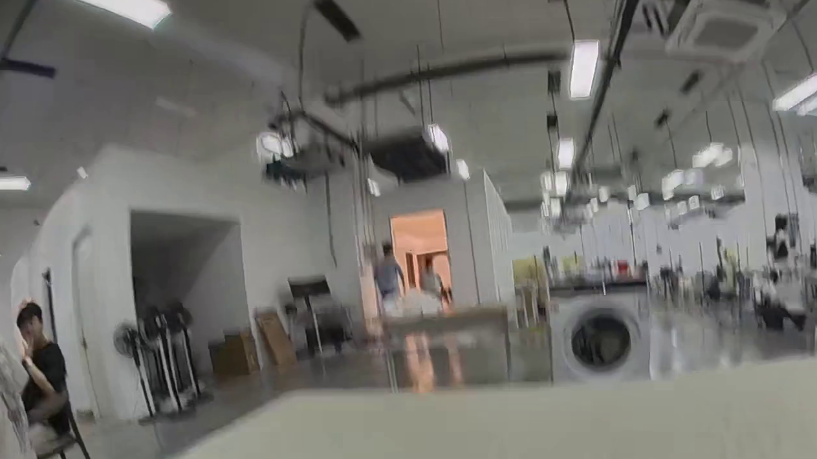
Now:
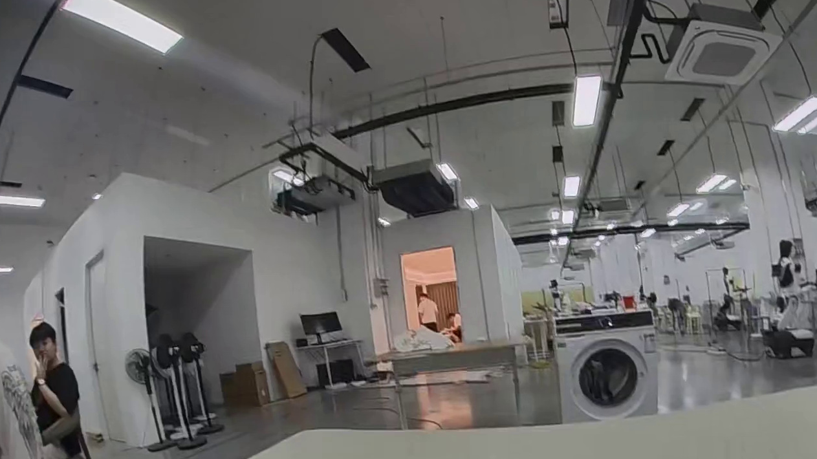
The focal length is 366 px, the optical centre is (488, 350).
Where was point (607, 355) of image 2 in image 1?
[600, 321]
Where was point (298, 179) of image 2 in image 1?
[287, 146]
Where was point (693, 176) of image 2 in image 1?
[689, 149]
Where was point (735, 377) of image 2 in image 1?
[725, 345]
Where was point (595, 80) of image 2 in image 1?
[593, 50]
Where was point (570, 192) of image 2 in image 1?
[564, 160]
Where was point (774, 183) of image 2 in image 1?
[772, 159]
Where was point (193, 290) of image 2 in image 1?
[180, 261]
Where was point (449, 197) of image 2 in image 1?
[441, 163]
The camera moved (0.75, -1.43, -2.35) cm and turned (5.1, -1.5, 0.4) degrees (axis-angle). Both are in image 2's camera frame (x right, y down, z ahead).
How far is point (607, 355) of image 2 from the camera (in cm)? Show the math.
In image 1: (600, 321)
Lens distortion: small
With the camera's turn undone = (600, 321) rotated by (-5.1, 1.5, -0.4) degrees = (610, 353)
Disparity in x = 610 - 607 = 3 px, too small to triangulate
Depth ≈ 209.5 cm
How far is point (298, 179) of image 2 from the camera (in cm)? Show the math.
In image 1: (287, 146)
Lens distortion: too large to triangulate
Depth ≈ 540.6 cm
